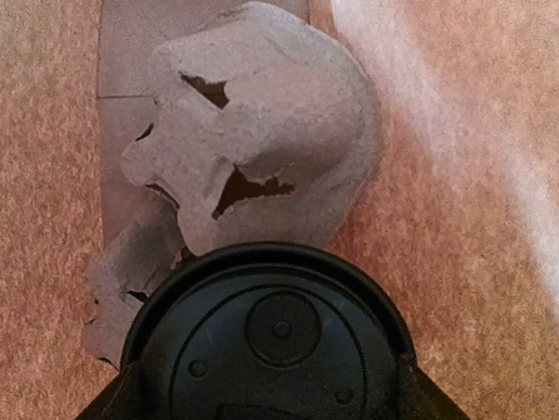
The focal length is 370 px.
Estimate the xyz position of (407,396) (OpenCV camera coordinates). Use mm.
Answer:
(29, 42, 73)

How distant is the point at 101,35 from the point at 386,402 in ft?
0.71

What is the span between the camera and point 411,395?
0.07 m

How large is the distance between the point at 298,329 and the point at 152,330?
4.0 cm

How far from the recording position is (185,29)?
18.4 cm

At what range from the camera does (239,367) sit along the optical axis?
0.09 metres

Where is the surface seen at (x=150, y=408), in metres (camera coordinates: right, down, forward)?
(-0.030, 0.048, 0.077)

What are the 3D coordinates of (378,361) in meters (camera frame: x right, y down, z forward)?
(0.026, 0.039, 0.089)

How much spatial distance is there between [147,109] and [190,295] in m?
0.13

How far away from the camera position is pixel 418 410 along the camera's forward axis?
67 millimetres

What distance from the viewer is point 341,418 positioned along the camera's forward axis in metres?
0.08

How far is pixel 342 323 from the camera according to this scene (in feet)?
0.30

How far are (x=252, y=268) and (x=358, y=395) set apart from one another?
1.68 inches

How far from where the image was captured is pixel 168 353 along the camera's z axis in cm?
8.7

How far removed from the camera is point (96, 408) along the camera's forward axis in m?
0.07

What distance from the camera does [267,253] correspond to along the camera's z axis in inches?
3.84
